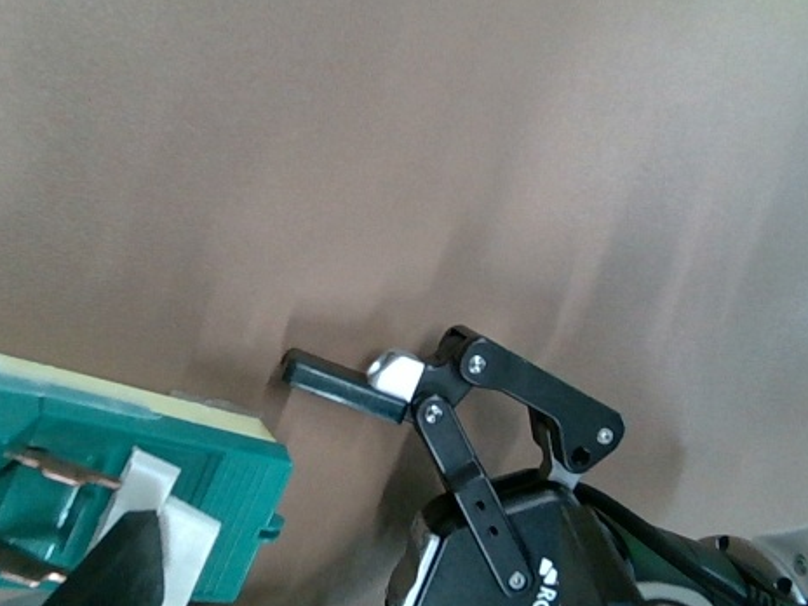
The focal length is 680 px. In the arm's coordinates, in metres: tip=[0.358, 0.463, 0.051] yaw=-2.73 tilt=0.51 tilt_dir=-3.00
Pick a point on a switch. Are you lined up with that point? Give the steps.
Switch: pixel (20, 464)
Going straight down, the gripper lands at: (279, 422)
Error right in the picture ≈ -0.070 m
Error up in the picture ≈ 0.025 m (as if seen from straight overhead; perspective puts the point's pixel below the landing spot)
Picture right, in the arm's axes = (cos(yaw), sin(yaw)) = (cos(-2.73), sin(-2.73)) = (-0.916, -0.400)
Picture up, in the arm's axes = (-sin(yaw), cos(yaw)) = (0.400, -0.916)
Move = error right × picture right + error up × picture up = -0.070 × (-0.916, -0.400) + 0.025 × (0.400, -0.916) = (0.074, 0.005) m
New position = tip + move = (0.358, 0.463) + (0.074, 0.005) = (0.432, 0.468) m
Length of the move = √(0.074² + 0.005²) = 0.074 m
Lined up (within 0.02 m)? 0.074 ≥ 0.02, so no
